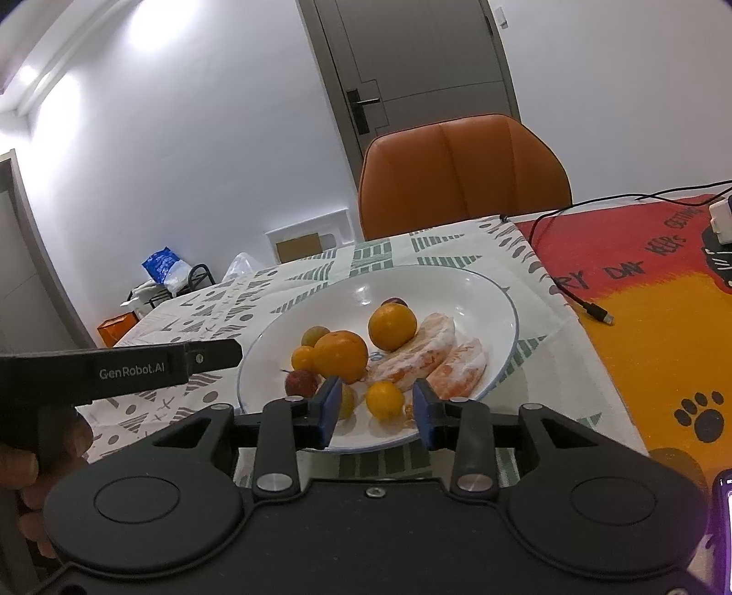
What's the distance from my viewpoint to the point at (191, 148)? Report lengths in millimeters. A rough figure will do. Approximately 1547 mm
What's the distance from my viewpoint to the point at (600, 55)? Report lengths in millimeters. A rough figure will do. Approximately 610 mm
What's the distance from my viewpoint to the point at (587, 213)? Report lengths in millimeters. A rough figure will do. Approximately 427 mm
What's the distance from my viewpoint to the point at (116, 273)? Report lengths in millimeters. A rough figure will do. Approximately 1938 mm
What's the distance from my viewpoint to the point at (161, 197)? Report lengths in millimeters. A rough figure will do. Approximately 1682 mm
